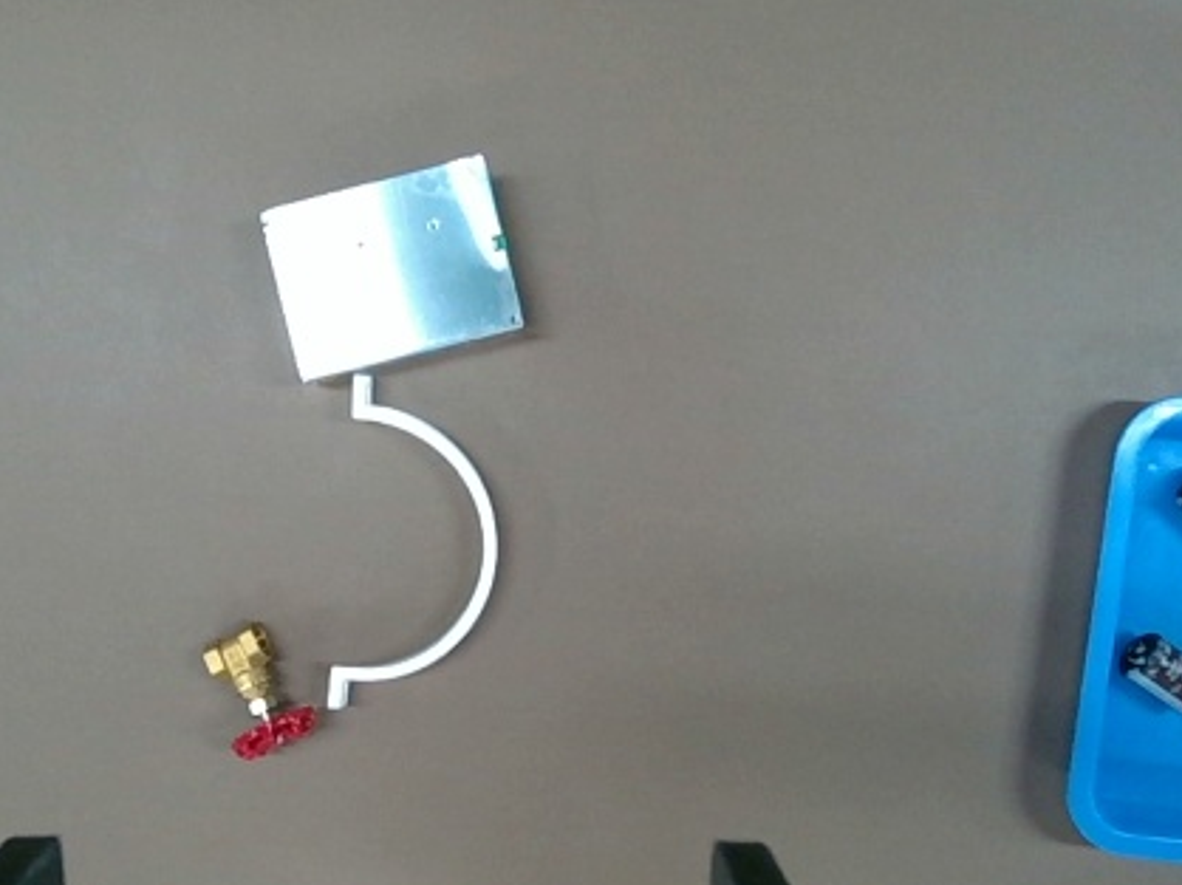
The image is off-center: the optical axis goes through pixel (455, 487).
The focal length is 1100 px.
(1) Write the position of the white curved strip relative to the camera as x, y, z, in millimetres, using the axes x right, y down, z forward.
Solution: (-51, -44, 640)
